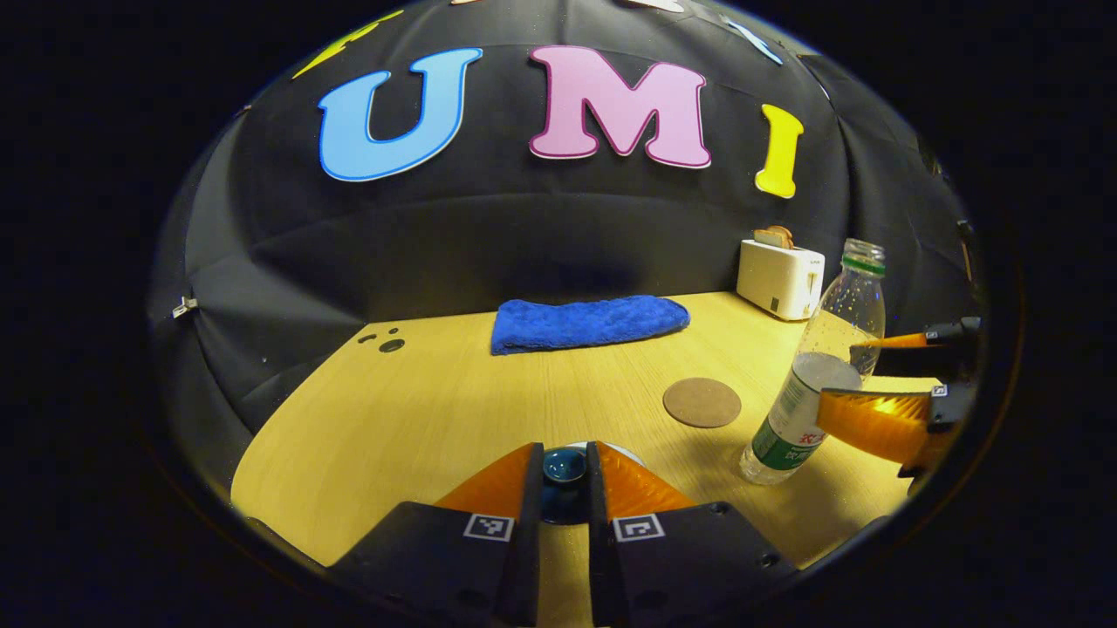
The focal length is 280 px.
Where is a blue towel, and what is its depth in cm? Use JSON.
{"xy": [586, 321], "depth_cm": 51.3}
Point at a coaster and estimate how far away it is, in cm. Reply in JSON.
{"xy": [702, 402], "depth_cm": 28.9}
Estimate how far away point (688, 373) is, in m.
0.352
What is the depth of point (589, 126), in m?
0.390
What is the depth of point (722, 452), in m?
0.211
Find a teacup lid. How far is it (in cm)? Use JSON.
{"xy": [564, 463], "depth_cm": 12.4}
